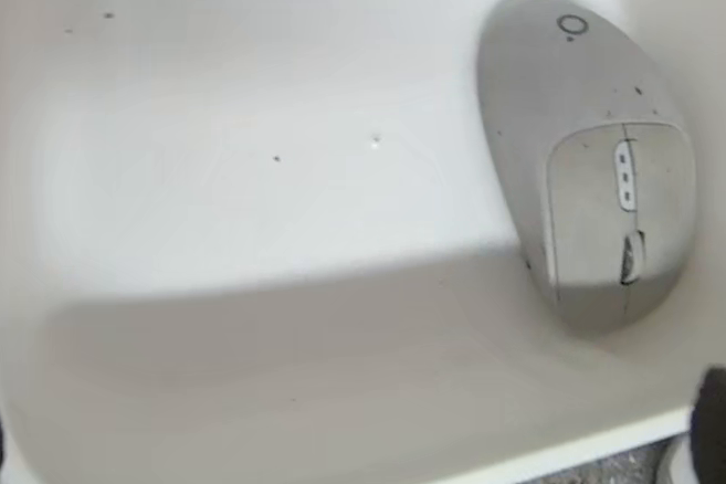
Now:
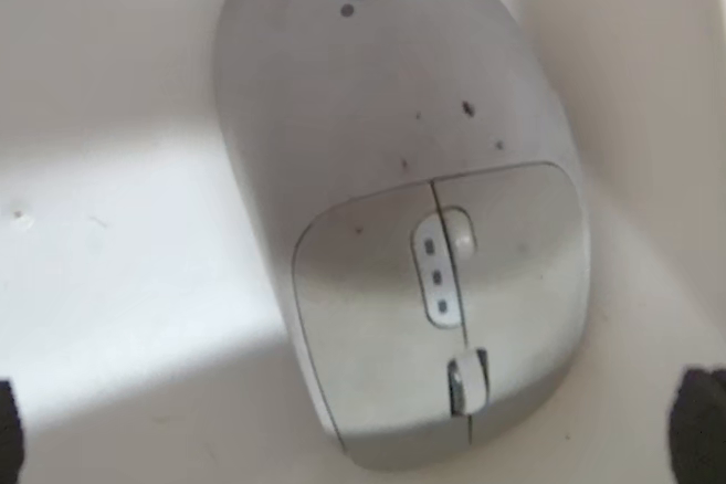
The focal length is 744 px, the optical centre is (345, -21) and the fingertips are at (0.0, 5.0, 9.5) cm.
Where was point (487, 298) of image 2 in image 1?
[650, 195]
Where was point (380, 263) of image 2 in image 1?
[596, 164]
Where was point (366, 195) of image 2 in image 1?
[589, 128]
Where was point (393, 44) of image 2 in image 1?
[596, 56]
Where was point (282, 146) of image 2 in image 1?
[540, 101]
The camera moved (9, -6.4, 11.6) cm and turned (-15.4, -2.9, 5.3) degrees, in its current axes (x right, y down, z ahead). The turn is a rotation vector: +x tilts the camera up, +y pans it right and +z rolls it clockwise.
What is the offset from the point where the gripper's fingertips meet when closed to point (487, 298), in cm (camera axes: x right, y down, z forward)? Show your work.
Match in image 1: (650, 195)
Lens distortion: small
With the camera's turn undone = (650, 195) rotated by (15.4, 2.9, -5.3) degrees = (693, -38)
Shift in y = -38 - 298 = -336 px
Pixels from centre = -38 - (-21) = -17 px
Depth = (focal length * move down - pixels from centre * move ahead) / shift = (744 * (-6.4) - (-17) * 11.6) / (-336) = (-4761.6 - (-197.2)) / (-336) = -4564.4 / (-336) = 13.6 cm
Right of the camera ~ 2.6 cm
Down from the camera ~ 5.5 cm
From the fingertips = (right, down, depth) - fingertips = (2.6, 5.5, 13.6) - (0.0, 5.0, 9.5) = (2.6, 0.5, 4.1) cm
Would closing now pinch that exact spot? no
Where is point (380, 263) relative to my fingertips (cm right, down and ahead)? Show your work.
Match in image 1: (596, 164)
Lens distortion: small
With the camera's turn undone = (596, 164) rotated by (15.4, 2.9, -5.3) degrees = (639, -63)
Shift in y = -63 - 263 = -326 px
Pixels from centre = -63 - (-21) = -42 px
Depth = (focal length * move down - pixels from centre * move ahead) / shift = (744 * (-6.4) - (-42) * 11.6) / (-326) = (-4761.6 - (-487.2)) / (-326) = -4274.4 / (-326) = 13.1 cm
Right of the camera ~ 0.6 cm
Down from the camera ~ 4.7 cm
From the fingertips = (right, down, depth) - fingertips = (0.6, 4.7, 13.1) - (0.0, 5.0, 9.5) = (0.6, -0.3, 3.6) cm
Would closing now pinch that exact spot? no
